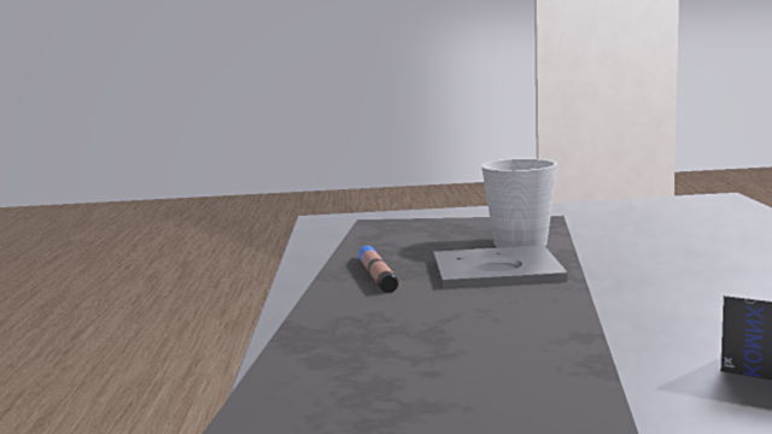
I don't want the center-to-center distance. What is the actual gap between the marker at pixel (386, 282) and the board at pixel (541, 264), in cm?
3.7
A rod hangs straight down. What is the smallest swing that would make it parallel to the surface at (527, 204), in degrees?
8
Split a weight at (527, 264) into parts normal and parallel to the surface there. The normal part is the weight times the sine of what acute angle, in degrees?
88
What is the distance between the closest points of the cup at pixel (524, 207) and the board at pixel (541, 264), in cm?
1.5
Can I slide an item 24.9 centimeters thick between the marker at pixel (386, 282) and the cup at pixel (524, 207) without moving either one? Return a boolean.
false
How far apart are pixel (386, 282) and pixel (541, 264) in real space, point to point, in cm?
13.8
